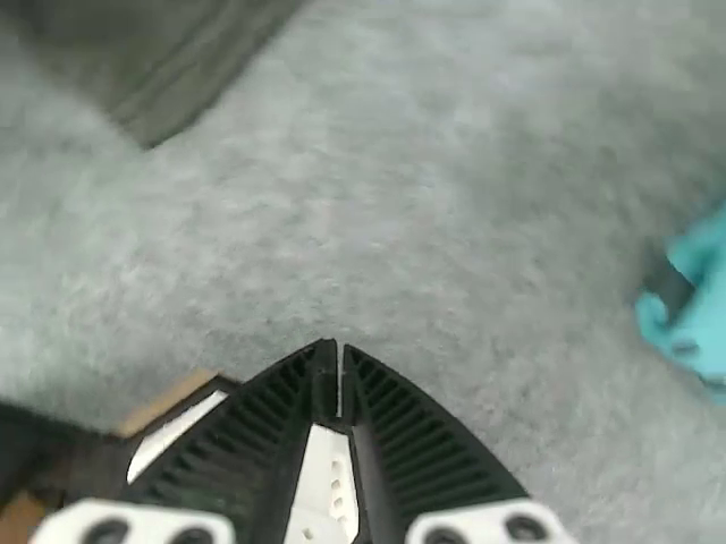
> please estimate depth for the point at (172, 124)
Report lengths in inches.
7.6
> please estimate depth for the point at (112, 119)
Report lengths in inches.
7.6
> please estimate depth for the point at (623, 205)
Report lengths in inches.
8.2
